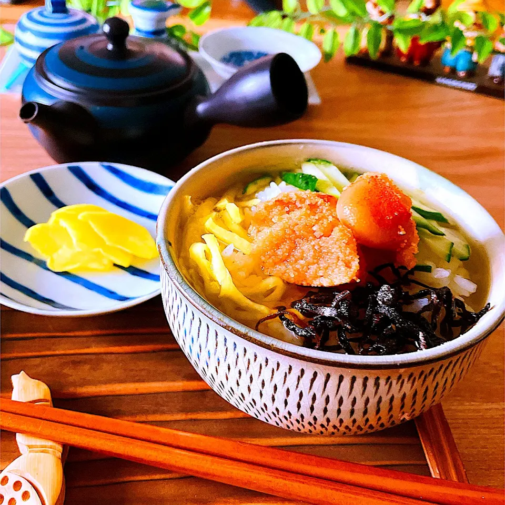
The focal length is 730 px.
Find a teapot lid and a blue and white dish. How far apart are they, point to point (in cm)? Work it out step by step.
Teapot lid: at (114, 68), depth ≈ 39.7 cm
Blue and white dish: at (255, 45), depth ≈ 55.1 cm
Gap in the image plane ≈ 9.5 cm
Depth gap = 55.1 - 39.7 = 15.4 cm
Distance = √(gap in the image plane² + depth gap²) = √(9.5² + 15.4²) = 18.1 cm
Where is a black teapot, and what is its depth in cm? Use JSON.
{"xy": [145, 99], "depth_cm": 39.1}
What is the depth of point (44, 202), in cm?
40.2
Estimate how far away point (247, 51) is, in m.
0.543
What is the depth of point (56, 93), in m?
0.393
